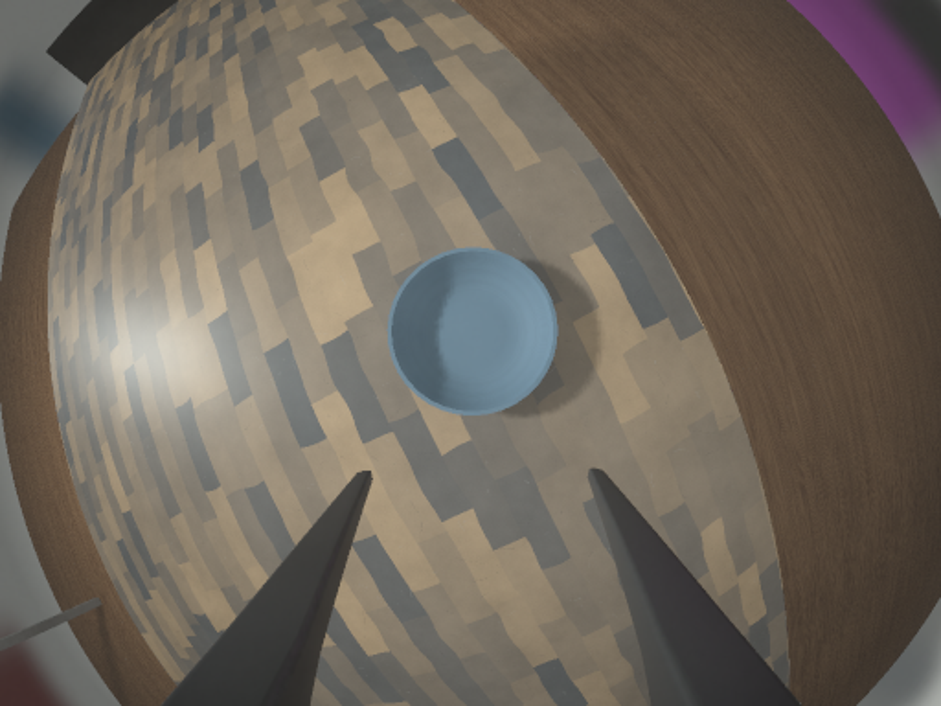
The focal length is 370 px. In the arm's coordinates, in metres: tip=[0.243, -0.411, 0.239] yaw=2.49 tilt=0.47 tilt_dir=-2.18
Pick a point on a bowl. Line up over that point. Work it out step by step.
Bowl: pixel (473, 331)
Spot straight below the gripper: (485, 424)
Offset right in the picture ≈ -0.007 m
Offset up in the picture ≈ 0.067 m
Picture right, in the arm's axes = (cos(yaw), sin(yaw)) = (cos(2.49), sin(2.49)) = (-0.795, 0.606)
Picture up, in the arm's axes = (-sin(yaw), cos(yaw)) = (-0.606, -0.795)
Move = offset right × picture right + offset up × picture up = -0.007 × (-0.795, 0.606) + 0.067 × (-0.606, -0.795) = (-0.035, -0.058) m
New position = tip + move = (0.243, -0.411) + (-0.035, -0.058) = (0.208, -0.469) m
Length of the move = √((-0.035)² + (-0.058)²) = 0.068 m
Already lined up (within 0.02 m)? 0.068 ≥ 0.02, so no
